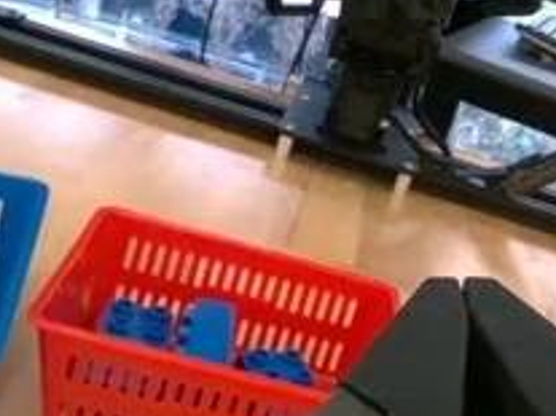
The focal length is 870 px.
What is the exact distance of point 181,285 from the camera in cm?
43.6

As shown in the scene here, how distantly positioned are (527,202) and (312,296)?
386 mm

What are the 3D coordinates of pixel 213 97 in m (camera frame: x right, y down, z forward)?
(-0.056, -0.100, 0.796)

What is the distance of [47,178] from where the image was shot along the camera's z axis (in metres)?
0.584

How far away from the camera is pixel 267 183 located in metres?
0.684

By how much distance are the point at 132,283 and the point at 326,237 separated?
0.215 metres

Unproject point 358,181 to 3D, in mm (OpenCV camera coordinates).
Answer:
(71, -23, 745)

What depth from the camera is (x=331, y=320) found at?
0.439 metres

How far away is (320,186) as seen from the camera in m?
0.708

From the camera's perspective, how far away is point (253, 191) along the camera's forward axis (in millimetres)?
666

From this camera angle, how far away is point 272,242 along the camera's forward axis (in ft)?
1.938

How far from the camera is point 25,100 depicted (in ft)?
2.292

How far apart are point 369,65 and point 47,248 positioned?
1.112 feet

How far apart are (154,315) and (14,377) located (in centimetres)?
6.5

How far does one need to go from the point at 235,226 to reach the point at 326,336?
0.173 m

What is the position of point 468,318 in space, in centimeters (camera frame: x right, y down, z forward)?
(2.0, 1.1, 8.9)

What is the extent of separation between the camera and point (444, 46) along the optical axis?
1091 millimetres
